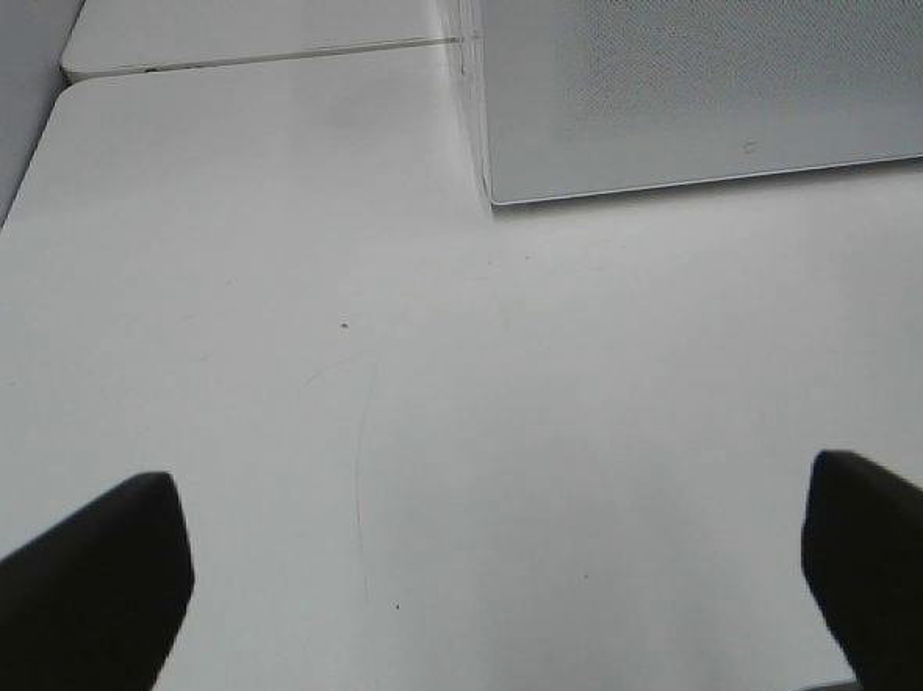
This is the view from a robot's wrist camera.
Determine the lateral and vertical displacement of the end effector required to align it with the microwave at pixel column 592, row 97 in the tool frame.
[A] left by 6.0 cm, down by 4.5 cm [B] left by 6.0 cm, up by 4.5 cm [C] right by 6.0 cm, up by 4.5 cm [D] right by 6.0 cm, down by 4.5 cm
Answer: C
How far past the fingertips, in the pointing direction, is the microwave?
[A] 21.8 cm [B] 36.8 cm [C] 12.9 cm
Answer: B
